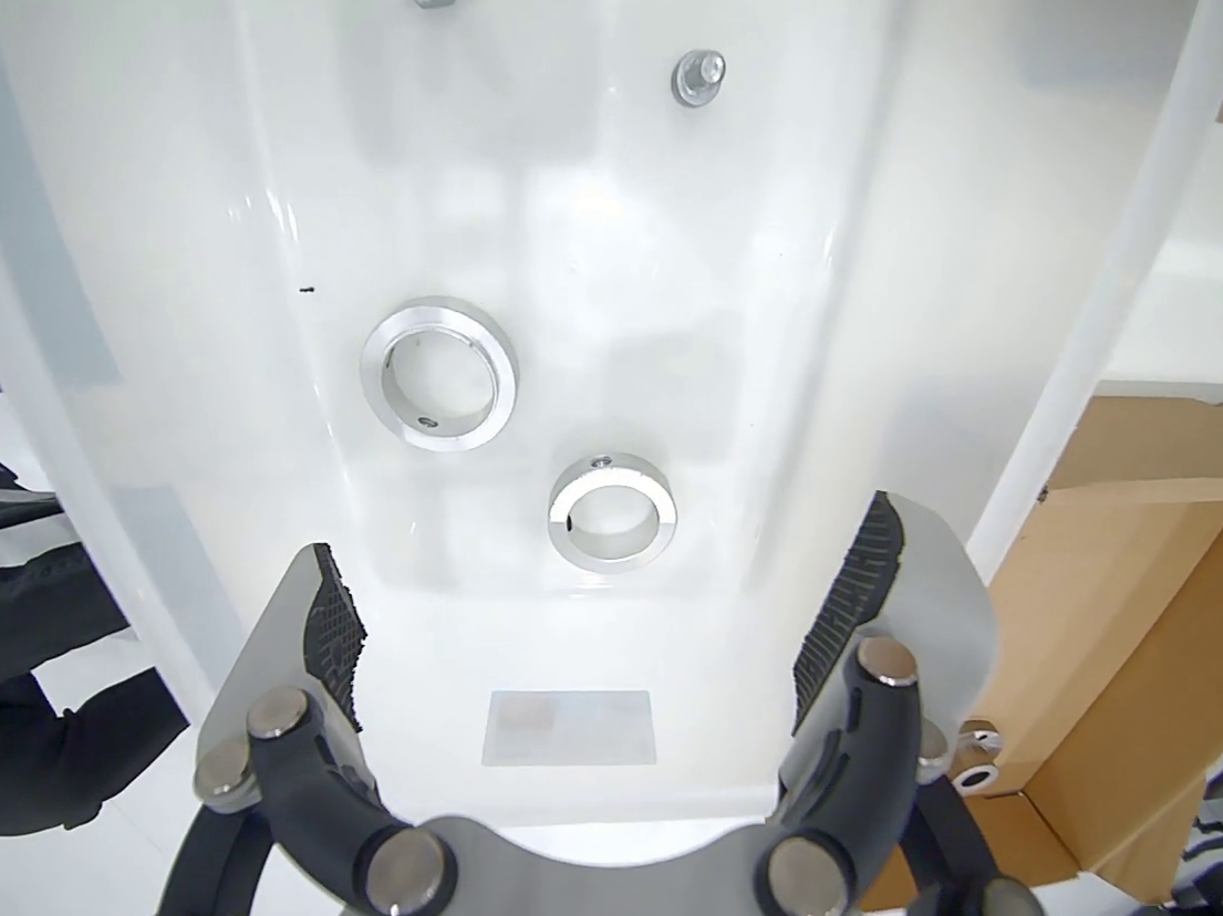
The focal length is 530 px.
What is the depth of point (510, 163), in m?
0.15
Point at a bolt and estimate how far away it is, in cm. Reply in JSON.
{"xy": [695, 75], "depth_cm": 12.9}
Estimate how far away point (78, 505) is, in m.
0.10
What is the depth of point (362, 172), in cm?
14.9
